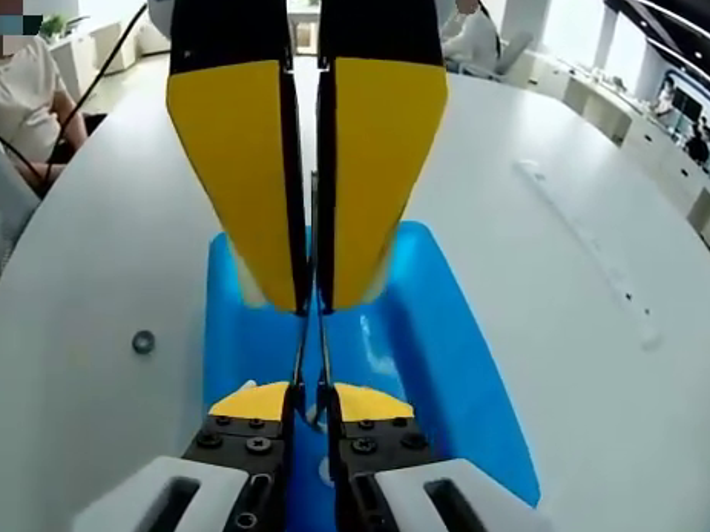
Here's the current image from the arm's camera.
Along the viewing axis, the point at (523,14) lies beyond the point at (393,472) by 262.3 centimetres.
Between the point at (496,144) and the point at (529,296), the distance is 27.8 centimetres.
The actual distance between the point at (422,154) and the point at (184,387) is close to 16.5 centimetres.
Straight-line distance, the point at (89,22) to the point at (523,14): 548.3 centimetres.
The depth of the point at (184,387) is 15.0 centimetres.
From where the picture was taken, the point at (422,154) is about 5.4 centimetres away.
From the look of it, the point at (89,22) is 211.7 centimetres from the camera.
